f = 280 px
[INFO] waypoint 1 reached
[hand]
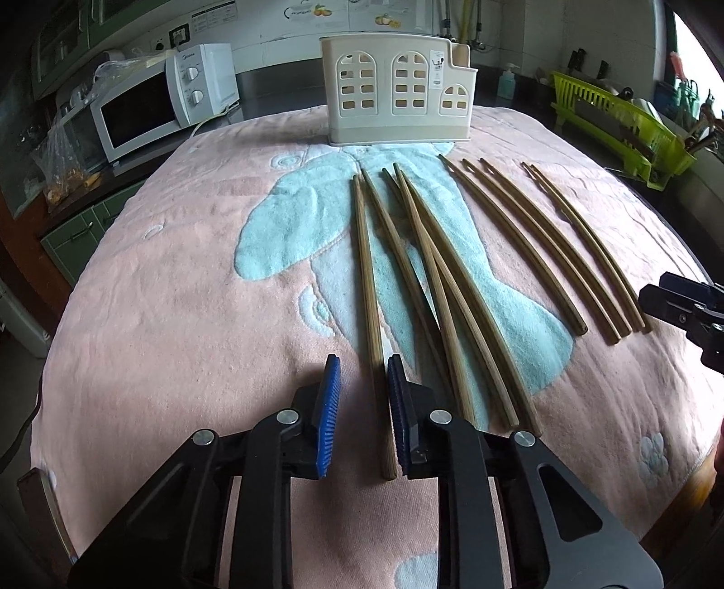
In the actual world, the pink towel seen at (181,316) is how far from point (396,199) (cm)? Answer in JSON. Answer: {"value_cm": 18.7}
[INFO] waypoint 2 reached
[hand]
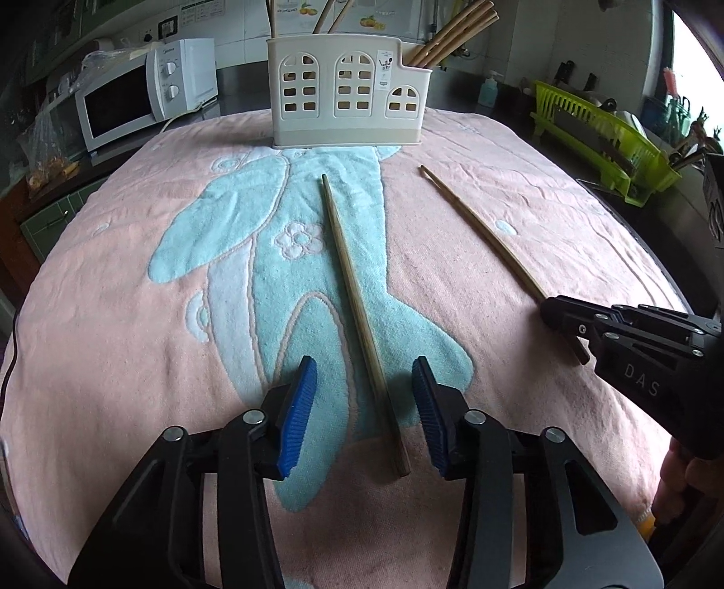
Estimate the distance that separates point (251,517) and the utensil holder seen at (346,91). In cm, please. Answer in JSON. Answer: {"value_cm": 35.1}
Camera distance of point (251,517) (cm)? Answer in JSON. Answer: {"value_cm": 4.1}
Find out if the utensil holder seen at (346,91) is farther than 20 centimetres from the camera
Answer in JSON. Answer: {"value": true}
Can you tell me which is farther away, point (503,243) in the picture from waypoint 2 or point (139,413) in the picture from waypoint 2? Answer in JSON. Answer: {"value": "point (503,243) in the picture from waypoint 2"}
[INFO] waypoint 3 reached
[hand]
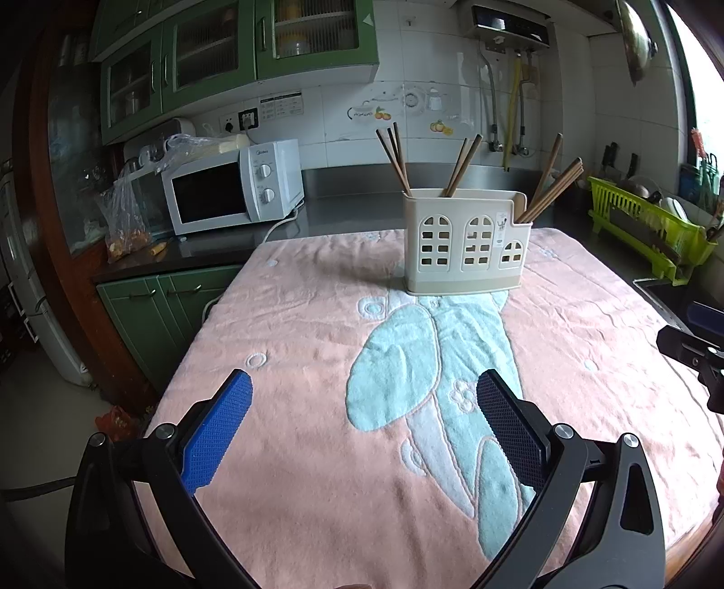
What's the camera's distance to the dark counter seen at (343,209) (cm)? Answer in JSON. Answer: {"value_cm": 89.4}
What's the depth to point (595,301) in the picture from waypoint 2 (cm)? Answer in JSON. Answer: {"value_cm": 17.0}
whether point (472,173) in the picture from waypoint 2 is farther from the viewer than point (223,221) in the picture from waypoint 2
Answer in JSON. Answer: {"value": true}
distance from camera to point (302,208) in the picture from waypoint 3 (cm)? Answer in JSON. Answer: {"value_cm": 95.6}
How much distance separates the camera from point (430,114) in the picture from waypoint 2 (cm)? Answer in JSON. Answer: {"value_cm": 47.8}
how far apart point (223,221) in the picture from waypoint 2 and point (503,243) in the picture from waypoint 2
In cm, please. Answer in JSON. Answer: {"value_cm": 22.1}
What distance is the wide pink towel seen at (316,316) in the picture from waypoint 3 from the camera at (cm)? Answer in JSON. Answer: {"value_cm": 37.2}
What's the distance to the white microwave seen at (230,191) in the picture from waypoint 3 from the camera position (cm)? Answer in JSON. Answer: {"value_cm": 74.7}
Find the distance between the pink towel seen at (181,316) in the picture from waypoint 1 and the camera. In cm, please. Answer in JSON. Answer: {"value_cm": 14.9}
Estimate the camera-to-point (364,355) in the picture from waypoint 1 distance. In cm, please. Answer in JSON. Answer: {"value_cm": 13.6}
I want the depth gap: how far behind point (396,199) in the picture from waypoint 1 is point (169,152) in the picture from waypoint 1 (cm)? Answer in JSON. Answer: {"value_cm": 26.0}
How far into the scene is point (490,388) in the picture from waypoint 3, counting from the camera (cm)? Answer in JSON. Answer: {"value_cm": 9.8}
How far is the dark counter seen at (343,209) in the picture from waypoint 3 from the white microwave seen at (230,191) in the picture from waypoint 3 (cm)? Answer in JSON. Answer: {"value_cm": 37.3}
